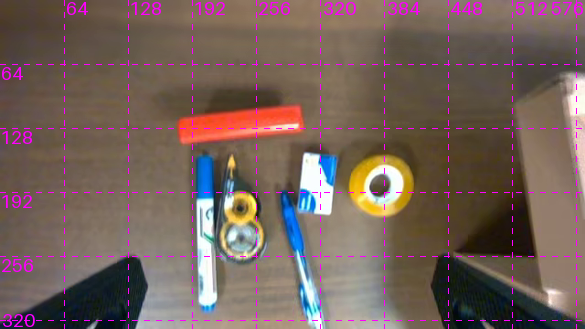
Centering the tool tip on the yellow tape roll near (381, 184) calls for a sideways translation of 3in right.
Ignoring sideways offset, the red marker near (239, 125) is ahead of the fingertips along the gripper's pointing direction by 7in.
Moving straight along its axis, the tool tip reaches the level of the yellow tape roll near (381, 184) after 7in.
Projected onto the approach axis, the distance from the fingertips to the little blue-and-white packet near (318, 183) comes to 6in.
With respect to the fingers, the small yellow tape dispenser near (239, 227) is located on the left.
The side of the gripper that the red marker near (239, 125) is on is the left.
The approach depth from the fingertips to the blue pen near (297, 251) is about 6in.
